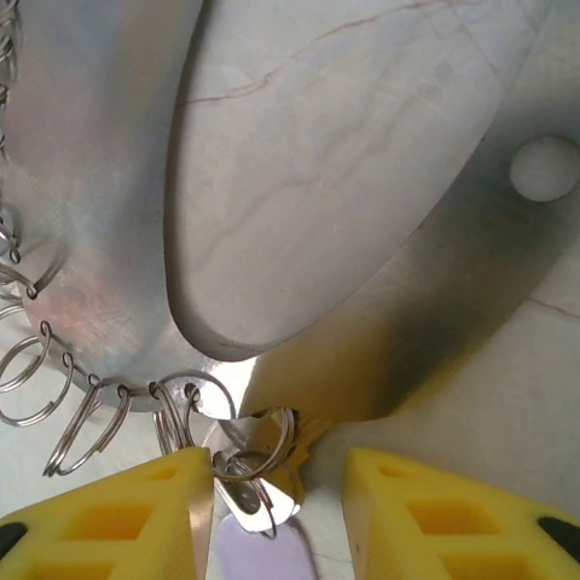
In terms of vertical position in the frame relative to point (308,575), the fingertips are further up.
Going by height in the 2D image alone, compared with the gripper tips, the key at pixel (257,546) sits lower.
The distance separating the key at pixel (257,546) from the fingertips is 2.6 cm.
